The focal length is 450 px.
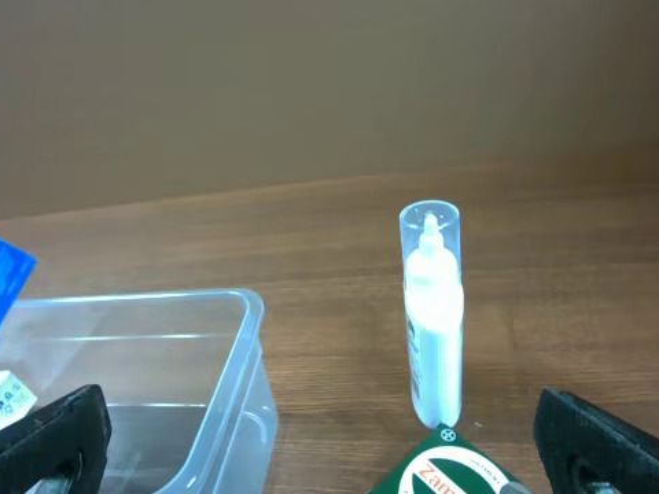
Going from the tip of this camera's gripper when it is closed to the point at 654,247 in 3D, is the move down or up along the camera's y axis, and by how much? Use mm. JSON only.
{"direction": "up", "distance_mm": 34}

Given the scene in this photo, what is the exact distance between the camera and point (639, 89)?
1.692ft

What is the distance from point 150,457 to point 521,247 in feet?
1.142

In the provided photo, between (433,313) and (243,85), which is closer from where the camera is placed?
(433,313)

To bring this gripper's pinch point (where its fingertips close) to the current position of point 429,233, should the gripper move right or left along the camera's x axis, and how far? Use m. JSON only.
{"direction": "right", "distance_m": 0.046}

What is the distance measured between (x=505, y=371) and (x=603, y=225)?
21.1 cm

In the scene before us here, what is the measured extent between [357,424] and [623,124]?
0.502 metres

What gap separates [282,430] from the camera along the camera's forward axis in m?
0.293

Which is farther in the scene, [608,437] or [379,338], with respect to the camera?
[379,338]

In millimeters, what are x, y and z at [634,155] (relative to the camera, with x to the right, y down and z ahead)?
(361, -108, 518)

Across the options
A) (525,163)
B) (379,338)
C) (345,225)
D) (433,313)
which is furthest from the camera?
(525,163)

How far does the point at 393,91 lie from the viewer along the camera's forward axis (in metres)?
0.542

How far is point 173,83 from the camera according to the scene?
560mm

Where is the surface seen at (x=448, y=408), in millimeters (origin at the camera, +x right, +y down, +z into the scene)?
(69, 94, 259)

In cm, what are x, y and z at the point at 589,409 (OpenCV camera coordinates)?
(4.7, 2.9, 8.0)

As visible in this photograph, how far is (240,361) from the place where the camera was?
215 mm

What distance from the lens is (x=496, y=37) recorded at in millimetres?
500

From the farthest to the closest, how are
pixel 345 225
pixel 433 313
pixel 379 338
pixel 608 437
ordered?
pixel 345 225, pixel 379 338, pixel 433 313, pixel 608 437

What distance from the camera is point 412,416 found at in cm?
28.4

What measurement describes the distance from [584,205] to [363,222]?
0.754ft

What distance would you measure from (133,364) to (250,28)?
15.61 inches

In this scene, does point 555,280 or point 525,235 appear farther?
point 525,235

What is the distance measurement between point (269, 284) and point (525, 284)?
0.756ft

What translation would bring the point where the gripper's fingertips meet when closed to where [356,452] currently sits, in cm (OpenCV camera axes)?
(1.6, 9.0, 17.5)

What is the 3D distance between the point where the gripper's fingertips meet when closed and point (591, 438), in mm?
48

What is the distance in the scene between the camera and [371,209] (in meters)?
0.523

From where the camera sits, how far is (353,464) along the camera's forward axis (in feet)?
0.865
